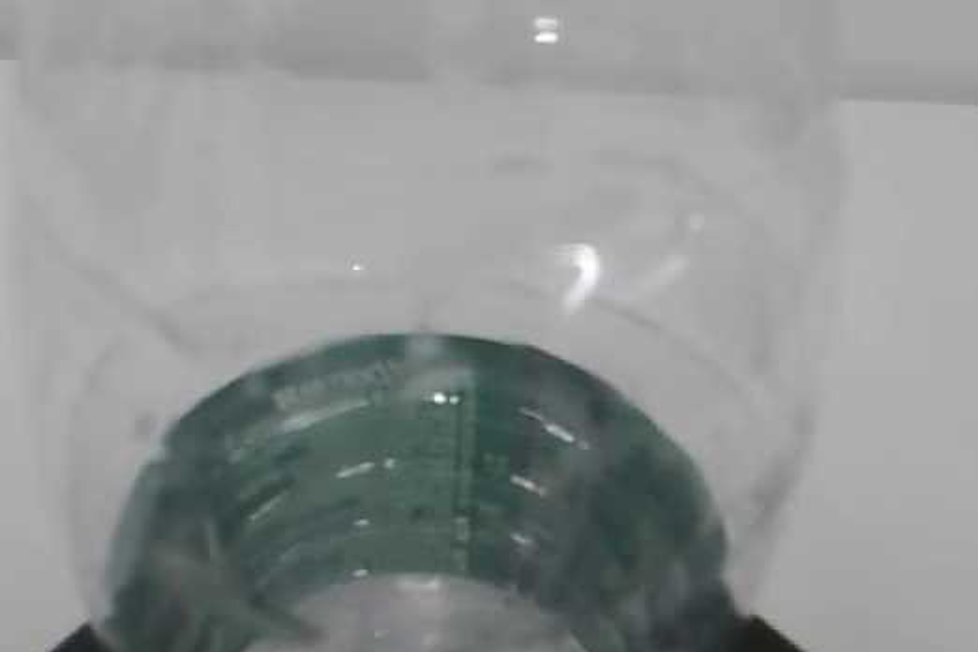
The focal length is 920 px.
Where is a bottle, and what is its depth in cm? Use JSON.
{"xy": [426, 308], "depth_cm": 25.2}
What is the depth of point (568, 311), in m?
0.25
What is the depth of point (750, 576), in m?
0.19
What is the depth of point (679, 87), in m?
0.35
